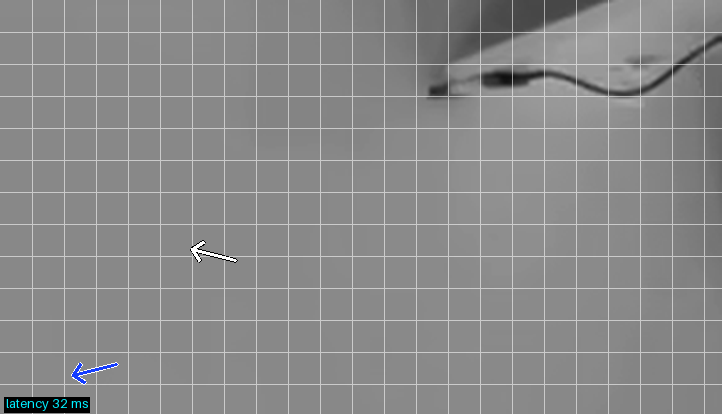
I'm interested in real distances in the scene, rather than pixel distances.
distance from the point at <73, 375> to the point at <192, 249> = 136 millimetres
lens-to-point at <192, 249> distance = 665 millimetres
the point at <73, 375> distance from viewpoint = 629 millimetres
